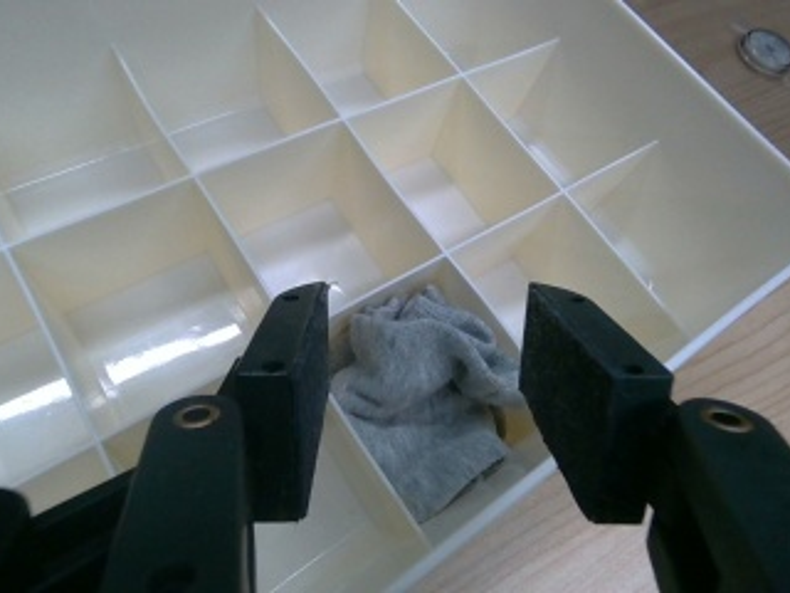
Input: Distance, the grey cloth at (423, 374) to the cream divided box at (137, 161)?
Output: 15.3 cm
Input: Quick check: the grey cloth wider than 8 cm? (yes/no)
Output: no
